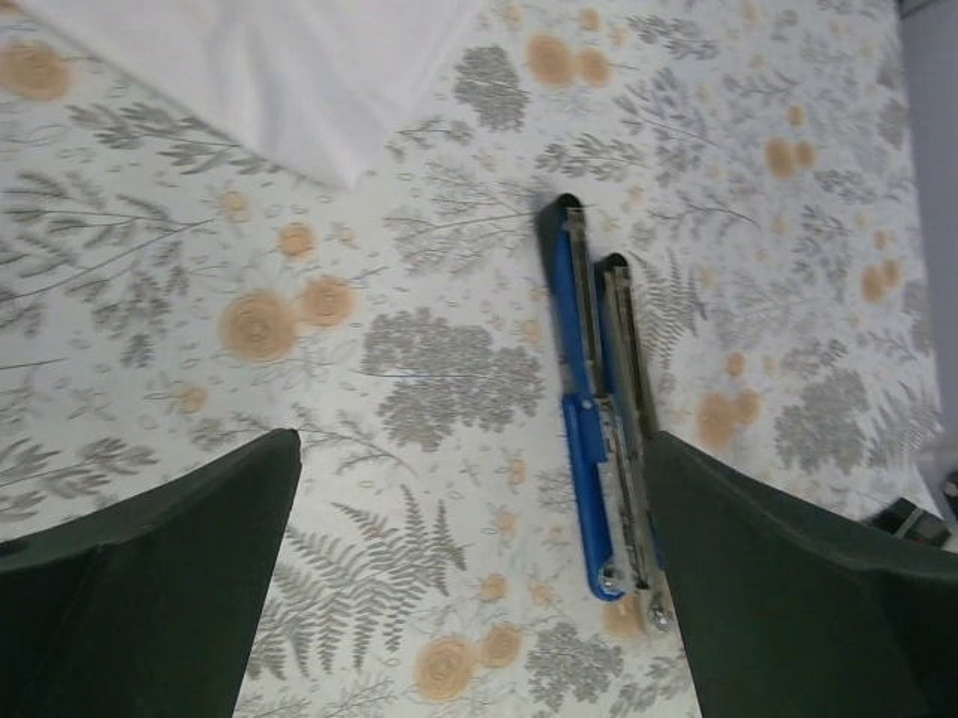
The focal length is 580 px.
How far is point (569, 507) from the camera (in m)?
0.414
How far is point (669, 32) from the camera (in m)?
0.490
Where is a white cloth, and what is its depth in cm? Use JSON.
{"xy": [310, 81], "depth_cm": 32.1}
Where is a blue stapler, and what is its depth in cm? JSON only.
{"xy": [606, 403], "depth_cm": 40.0}
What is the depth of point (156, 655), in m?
0.085
